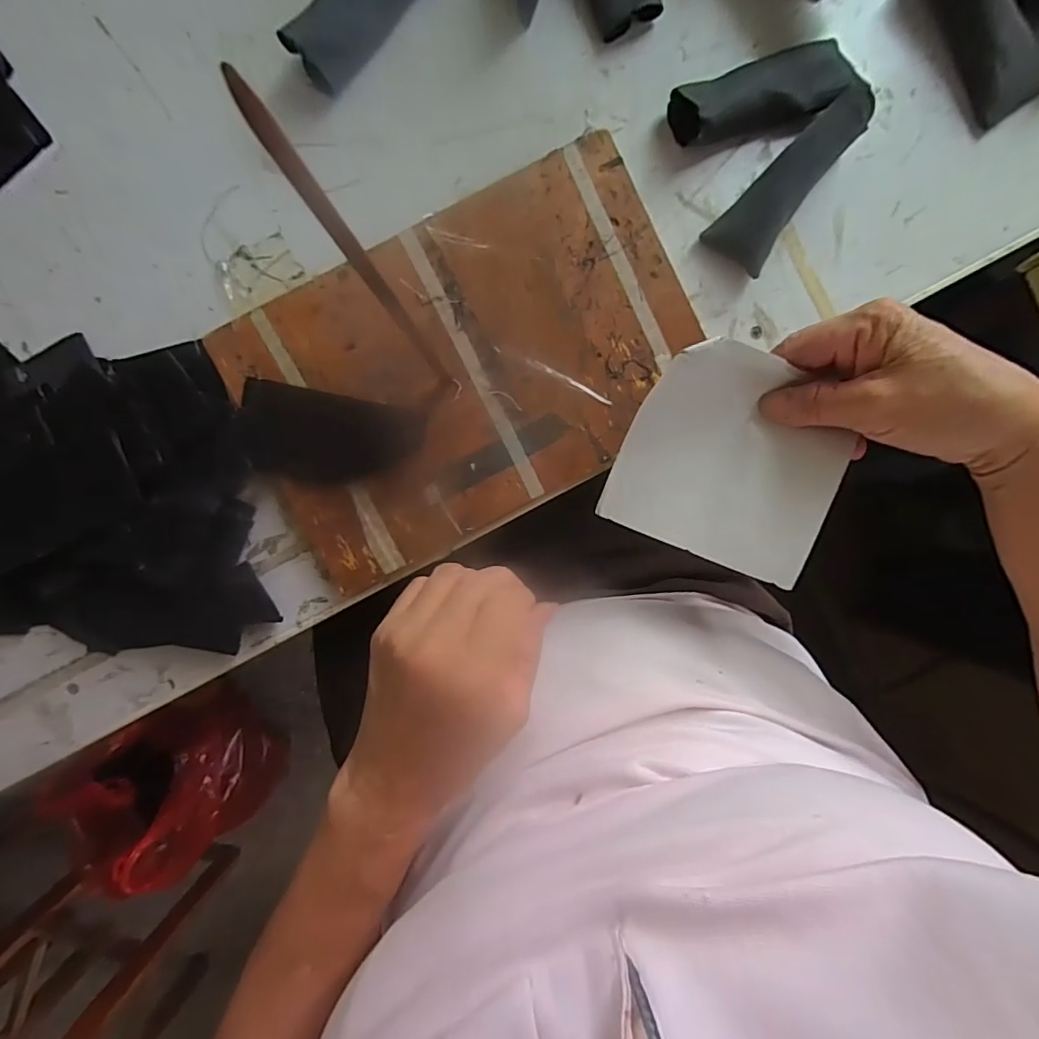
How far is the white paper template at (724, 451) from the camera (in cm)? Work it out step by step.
Opposite edges: (779, 357), (691, 554)
True size ≈ 11.5 cm
Apparent size = √((779 - 691)² + (554 - 357)²) = 216 px
Focal length ≈ 530 px
Distance from the camera = focal length · true size / apparent size = 530 · 11.5 / 216 = 28.2 cm
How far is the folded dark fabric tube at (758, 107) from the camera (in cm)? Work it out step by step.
Opposite edges: (840, 49), (699, 240)
True size ≈ 13.9 cm
Apparent size = √((840 - 699)² + (240 - 49)²) = 237 px
Distance from the camera = focal length · true size / apparent size = 530 · 13.9 / 237 = 31.1 cm
